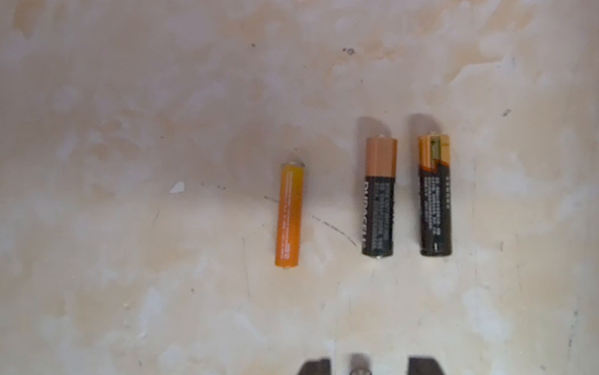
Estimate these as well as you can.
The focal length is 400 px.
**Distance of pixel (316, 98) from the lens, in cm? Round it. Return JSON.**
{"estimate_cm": 19}

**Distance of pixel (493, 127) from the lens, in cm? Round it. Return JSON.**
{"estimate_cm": 17}

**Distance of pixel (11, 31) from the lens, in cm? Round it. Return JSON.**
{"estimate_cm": 22}

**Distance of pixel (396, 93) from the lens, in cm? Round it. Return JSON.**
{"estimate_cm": 18}

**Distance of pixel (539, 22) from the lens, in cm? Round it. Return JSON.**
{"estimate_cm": 17}

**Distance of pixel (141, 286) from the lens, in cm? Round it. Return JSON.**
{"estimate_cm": 21}

